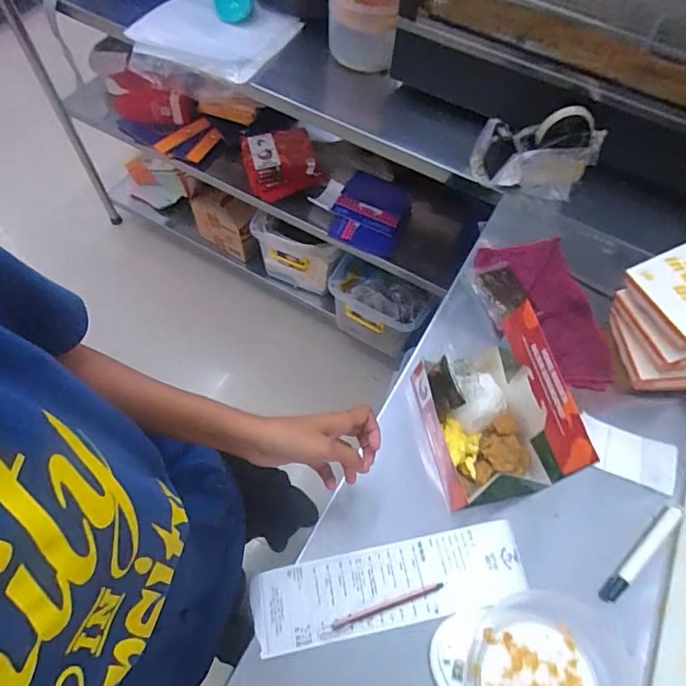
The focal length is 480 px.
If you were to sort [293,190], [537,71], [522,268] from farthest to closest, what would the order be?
[293,190] → [537,71] → [522,268]

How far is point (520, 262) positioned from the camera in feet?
2.44

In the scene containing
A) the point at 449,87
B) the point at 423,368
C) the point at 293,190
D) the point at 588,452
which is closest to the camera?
the point at 588,452

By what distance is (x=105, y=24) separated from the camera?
3.347 ft

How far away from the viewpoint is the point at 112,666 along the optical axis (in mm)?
283

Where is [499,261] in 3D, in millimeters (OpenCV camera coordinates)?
(243, -126, 738)

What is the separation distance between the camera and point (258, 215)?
4.429 feet

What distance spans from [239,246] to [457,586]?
1.31 m

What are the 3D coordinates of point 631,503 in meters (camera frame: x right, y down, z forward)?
(0.352, 0.196, 0.580)

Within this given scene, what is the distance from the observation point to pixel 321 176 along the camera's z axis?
1269 millimetres

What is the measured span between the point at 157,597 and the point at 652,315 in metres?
0.59

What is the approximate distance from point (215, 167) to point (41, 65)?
53.0 centimetres

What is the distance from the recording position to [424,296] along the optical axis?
129.2 cm

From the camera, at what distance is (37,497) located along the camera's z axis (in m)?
0.23

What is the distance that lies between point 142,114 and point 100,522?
4.727ft

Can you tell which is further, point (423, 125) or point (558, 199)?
point (423, 125)

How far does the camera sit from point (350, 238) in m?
1.25

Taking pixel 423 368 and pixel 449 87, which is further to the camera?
pixel 449 87

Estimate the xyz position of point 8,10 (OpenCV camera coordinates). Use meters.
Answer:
(-0.835, -0.831, 1.191)

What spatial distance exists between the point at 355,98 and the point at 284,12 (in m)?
0.27

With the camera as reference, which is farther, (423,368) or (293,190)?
(293,190)

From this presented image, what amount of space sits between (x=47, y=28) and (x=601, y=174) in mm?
1293

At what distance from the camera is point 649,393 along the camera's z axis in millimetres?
663
